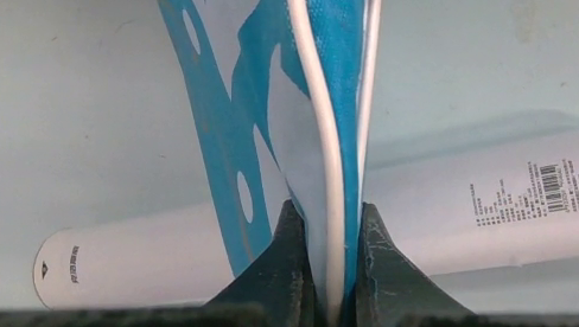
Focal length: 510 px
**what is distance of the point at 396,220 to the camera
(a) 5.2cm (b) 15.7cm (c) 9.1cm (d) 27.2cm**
d

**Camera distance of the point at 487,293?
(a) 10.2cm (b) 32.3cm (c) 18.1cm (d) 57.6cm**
b

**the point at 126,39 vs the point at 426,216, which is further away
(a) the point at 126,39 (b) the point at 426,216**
a

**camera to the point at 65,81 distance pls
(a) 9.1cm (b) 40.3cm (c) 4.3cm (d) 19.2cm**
b

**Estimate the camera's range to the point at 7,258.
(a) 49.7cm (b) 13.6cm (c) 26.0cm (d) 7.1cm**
a

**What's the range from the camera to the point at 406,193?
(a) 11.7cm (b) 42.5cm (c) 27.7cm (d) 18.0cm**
c

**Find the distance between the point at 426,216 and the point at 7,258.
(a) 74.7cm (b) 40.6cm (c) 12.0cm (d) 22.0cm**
b

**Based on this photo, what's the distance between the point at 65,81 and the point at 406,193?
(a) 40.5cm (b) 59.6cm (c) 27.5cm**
c

